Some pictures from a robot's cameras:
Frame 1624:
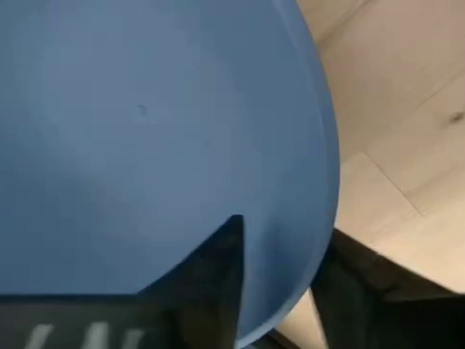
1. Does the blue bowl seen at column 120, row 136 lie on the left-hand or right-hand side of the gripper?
left
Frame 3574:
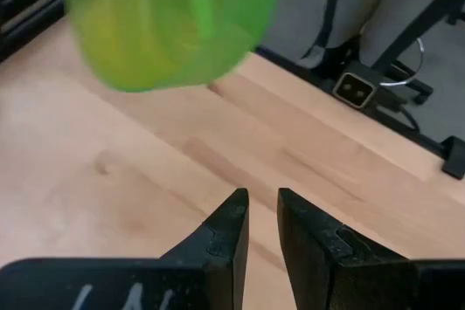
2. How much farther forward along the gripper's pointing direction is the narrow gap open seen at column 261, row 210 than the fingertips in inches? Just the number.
7.4
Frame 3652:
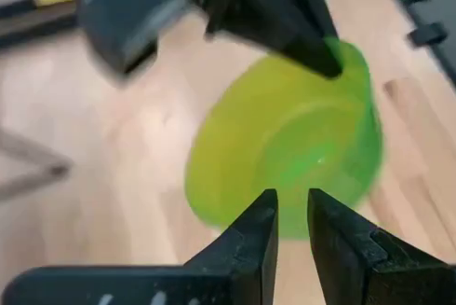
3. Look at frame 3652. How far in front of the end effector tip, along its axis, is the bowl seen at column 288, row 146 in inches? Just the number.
3.6
